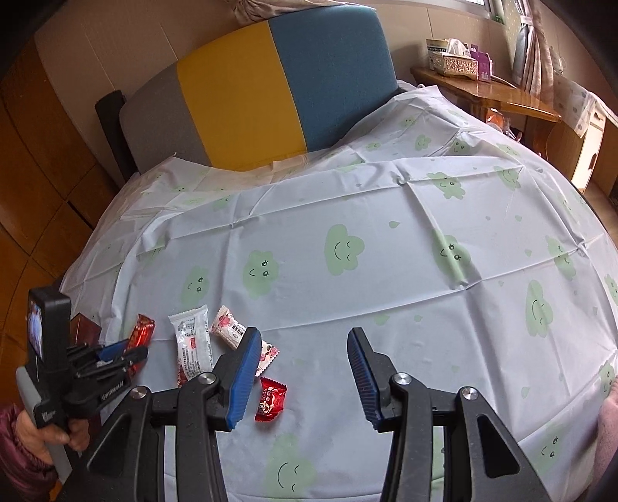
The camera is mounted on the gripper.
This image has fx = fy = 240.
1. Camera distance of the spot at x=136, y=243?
about 369 millimetres
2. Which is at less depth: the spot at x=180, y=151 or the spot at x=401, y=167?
the spot at x=401, y=167
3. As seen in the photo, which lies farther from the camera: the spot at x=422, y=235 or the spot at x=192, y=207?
the spot at x=192, y=207
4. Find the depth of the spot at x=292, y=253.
about 274 millimetres
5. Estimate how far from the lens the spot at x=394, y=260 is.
about 235 millimetres
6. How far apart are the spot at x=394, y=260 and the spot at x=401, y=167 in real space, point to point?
about 172 millimetres
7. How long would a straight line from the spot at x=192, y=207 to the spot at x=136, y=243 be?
about 179 millimetres
